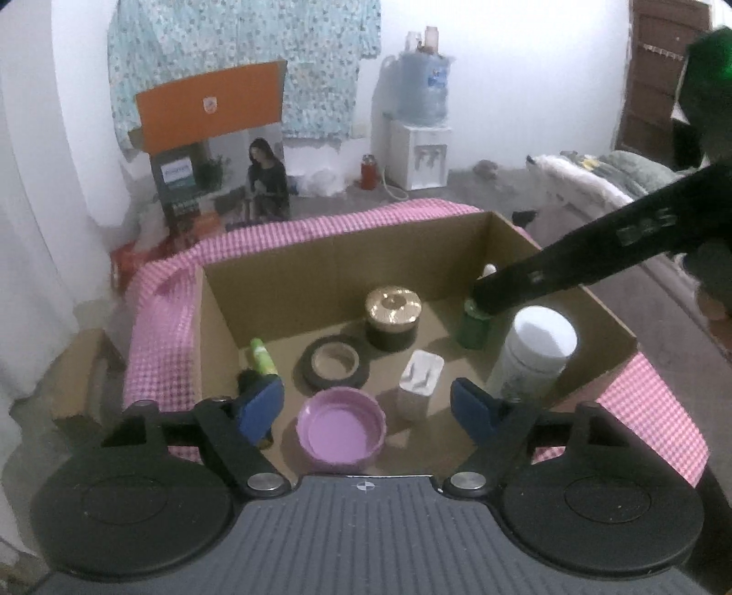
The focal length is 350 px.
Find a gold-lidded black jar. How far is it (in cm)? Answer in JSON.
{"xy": [392, 316], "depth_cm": 32.5}
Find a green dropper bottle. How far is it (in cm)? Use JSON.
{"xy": [474, 323], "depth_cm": 32.0}
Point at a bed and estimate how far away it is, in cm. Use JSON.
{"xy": [618, 179], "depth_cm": 63.8}
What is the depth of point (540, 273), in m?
0.137
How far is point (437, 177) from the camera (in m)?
1.764
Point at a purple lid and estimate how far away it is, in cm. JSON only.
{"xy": [341, 428], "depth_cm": 27.7}
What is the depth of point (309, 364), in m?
0.318
